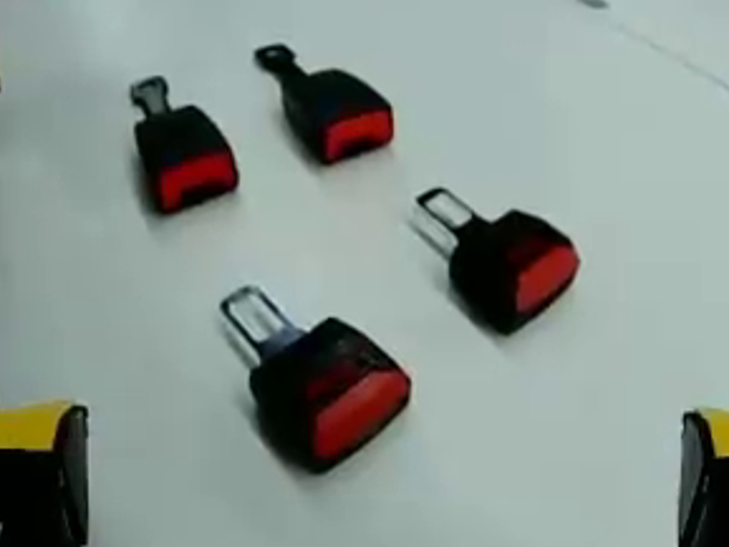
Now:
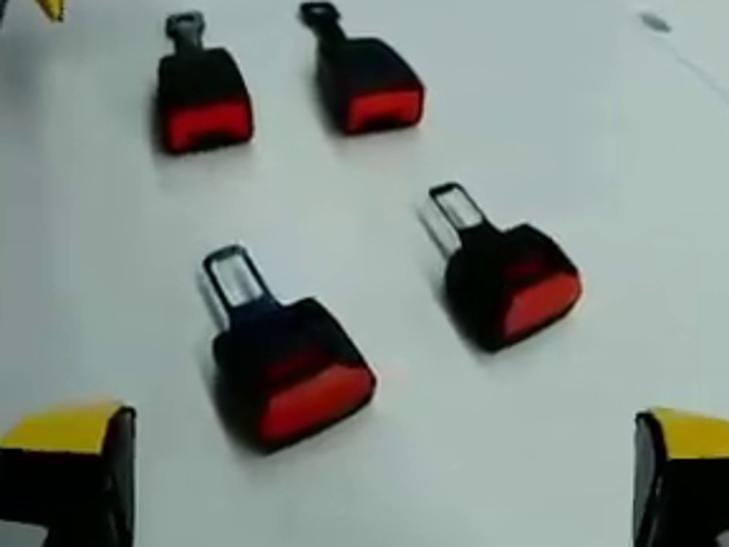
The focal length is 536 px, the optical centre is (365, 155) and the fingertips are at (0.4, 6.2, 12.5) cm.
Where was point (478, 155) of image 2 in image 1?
[453, 157]
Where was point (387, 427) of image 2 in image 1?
[427, 423]
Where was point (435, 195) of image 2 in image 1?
[422, 202]
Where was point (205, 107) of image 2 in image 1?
[188, 163]
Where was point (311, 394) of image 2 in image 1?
[353, 406]
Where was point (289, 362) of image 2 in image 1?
[325, 381]
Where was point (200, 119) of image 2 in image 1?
[185, 175]
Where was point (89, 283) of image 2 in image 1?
[113, 349]
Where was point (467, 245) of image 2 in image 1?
[464, 242]
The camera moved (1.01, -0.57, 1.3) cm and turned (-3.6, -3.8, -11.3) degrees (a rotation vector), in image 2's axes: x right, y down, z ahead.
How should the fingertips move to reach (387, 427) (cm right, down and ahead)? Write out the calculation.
Same point in image 1: (427, 423)
Lens distortion: large, but it has little effect on this depth
With the camera's turn undone = (427, 423) rotated by (3.6, 3.8, 11.3) degrees = (411, 394)
Shift in y = 394 - 427 = -33 px
Pixels from centre = 394 - 155 = 239 px
Depth = (focal length * move down - pixels from centre * move ahead) / shift = (536 * (-0.57) - 239 * 1.3) / (-33) = (-305.52 - 310.7) / (-33) = -616.22 / (-33) = 18.7 cm
Right of the camera: about 0.8 cm
Down from the camera: about 10.4 cm
Offset = (right, down, depth) - fingertips = (0.8, 10.4, 18.7) - (0.4, 6.2, 12.5) = (0.4, 4.2, 6.2) cm
Would the fingertips close on that exact spot? no
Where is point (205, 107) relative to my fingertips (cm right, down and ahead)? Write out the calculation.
Same point in image 1: (188, 163)
Lens distortion: small
With the camera's turn undone = (188, 163) rotated by (3.6, 3.8, 11.3) degrees = (231, 99)
Shift in x = 231 - 205 = 26 px
Pixels from centre = 231 - 365 = -134 px
Depth = (focal length * move right - pixels from centre * move ahead) / shift = (536 * 1.01 - (-134) * 1.3) / 26 = (541.36 - (-174.2)) / 26 = 715.56 / 26 = 27.5 cm
Right of the camera: about -8.5 cm
Down from the camera: about -2.6 cm
Offset = (right, down, depth) - fingertips = (-8.5, -2.6, 27.5) - (0.4, 6.2, 12.5) = (-8.9, -8.8, 15.0) cm
Would the fingertips close on that exact spot? no
